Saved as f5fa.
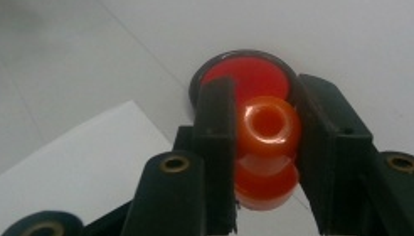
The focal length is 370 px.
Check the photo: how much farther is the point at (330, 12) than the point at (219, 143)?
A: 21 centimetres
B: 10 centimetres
A
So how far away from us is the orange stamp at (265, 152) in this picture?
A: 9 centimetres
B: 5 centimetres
A
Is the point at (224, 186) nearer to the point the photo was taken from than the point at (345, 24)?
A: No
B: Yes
B
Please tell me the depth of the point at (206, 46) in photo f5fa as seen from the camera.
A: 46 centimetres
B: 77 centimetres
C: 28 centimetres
C
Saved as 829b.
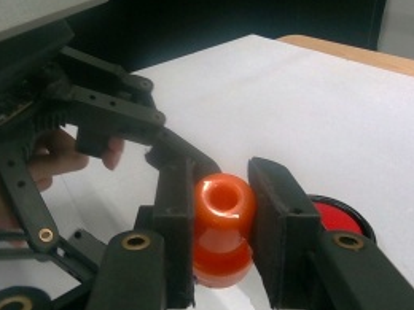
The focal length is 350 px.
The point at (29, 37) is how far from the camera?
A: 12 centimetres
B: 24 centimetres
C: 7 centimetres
A
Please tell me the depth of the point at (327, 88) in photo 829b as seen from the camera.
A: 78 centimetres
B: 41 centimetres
B
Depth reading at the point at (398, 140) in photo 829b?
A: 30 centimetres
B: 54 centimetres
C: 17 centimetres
A
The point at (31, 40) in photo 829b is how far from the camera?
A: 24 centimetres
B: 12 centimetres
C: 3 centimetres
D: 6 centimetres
B
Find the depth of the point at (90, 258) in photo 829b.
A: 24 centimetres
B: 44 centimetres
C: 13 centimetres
C
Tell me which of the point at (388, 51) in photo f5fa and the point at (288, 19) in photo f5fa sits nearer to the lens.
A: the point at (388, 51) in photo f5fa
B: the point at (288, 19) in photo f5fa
A
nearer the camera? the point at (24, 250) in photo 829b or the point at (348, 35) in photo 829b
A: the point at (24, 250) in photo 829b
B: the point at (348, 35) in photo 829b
A
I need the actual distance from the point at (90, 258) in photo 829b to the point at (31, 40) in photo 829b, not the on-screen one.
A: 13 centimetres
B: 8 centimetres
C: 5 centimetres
B
